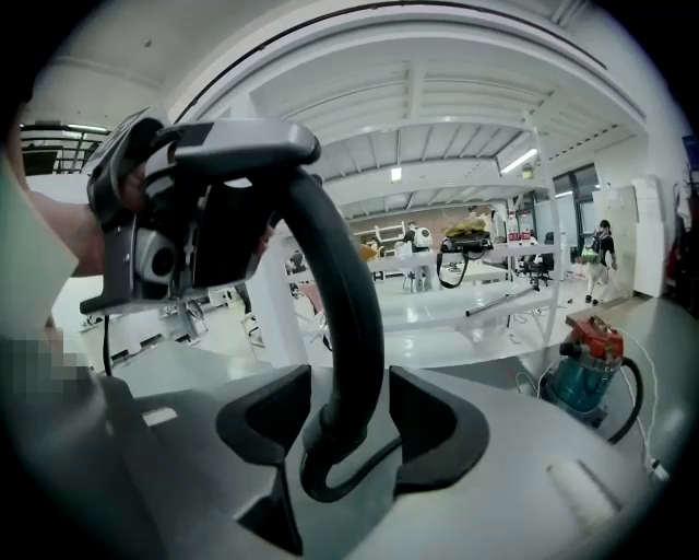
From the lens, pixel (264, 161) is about 6.7 centimetres away.
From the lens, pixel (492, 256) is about 78.5 centimetres away.
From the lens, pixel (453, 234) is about 88.0 centimetres away.
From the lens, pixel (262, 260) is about 103.6 centimetres away.
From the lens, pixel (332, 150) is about 98.5 centimetres away.
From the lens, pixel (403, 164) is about 129.6 centimetres away.
